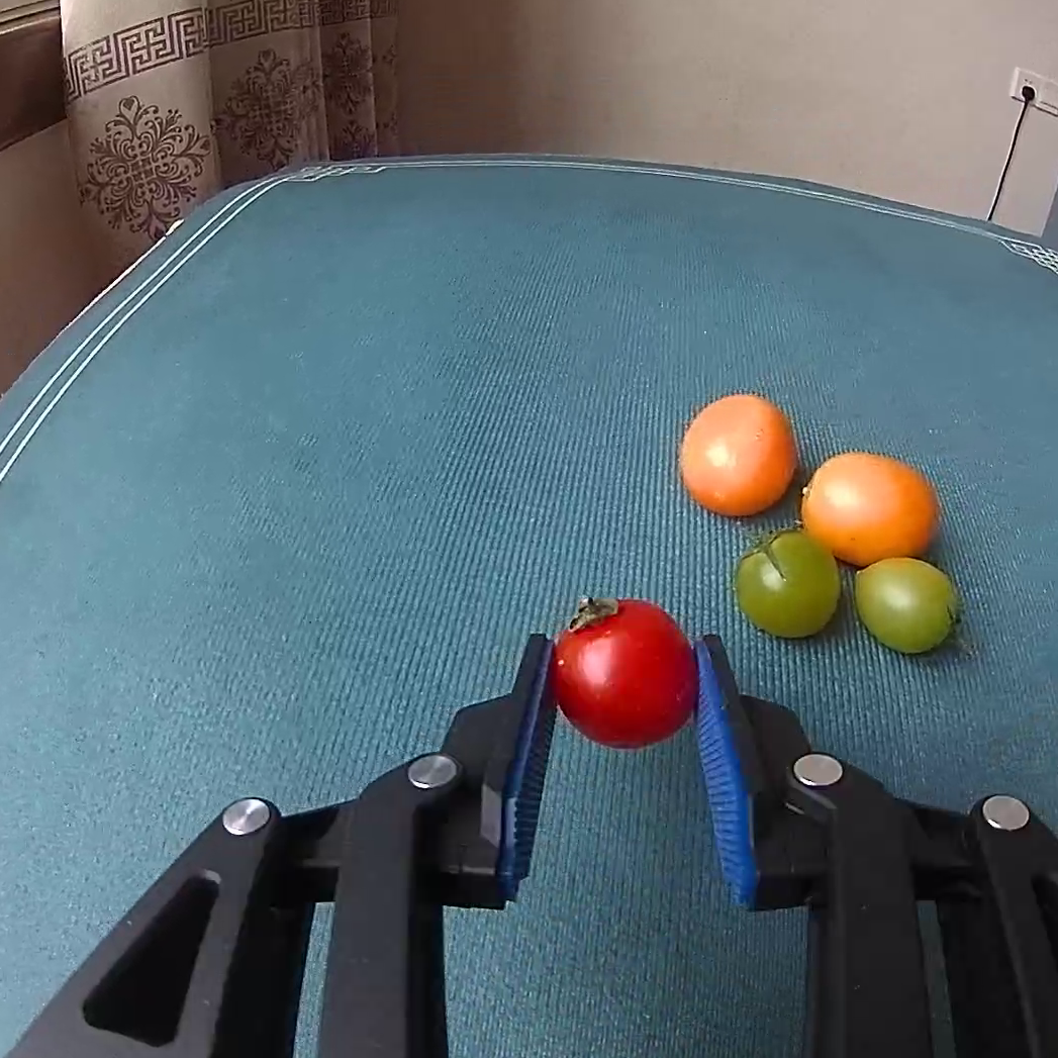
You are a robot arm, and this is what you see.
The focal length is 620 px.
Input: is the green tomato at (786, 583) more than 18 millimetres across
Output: yes
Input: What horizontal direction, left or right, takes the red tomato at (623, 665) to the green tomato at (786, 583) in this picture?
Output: right
